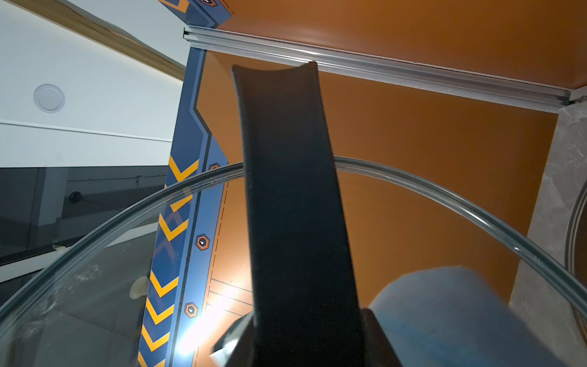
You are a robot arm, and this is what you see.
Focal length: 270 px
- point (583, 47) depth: 387 mm
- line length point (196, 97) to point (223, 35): 180 mm
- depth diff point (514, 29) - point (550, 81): -128 mm
